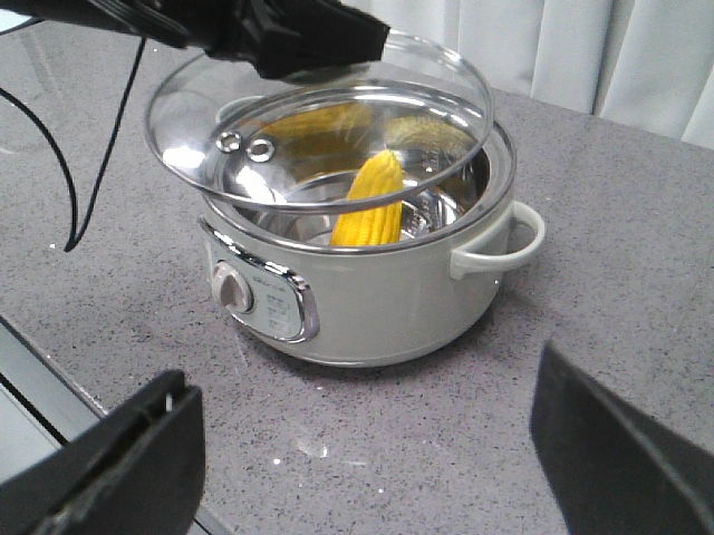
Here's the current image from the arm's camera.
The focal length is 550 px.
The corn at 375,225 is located 307mm from the end effector's fingertips.
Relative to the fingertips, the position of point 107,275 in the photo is higher.
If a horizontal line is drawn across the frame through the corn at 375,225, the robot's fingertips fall below it.
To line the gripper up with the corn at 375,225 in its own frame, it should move 11mm right and 55mm down.
